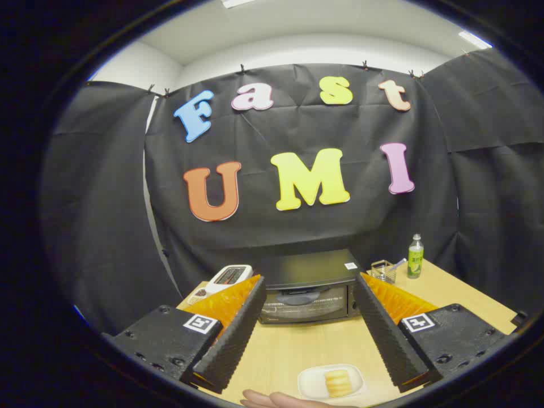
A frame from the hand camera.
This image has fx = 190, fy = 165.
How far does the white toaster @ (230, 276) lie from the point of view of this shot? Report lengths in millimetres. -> ~571 millimetres
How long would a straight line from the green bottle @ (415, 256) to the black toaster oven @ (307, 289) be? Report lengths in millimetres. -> ~437 millimetres
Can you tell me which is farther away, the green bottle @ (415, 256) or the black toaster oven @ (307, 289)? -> The green bottle
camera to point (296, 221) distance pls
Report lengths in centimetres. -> ~82.7 centimetres
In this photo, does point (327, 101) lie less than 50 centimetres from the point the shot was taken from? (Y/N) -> N
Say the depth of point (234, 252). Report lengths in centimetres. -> ~84.8 centimetres
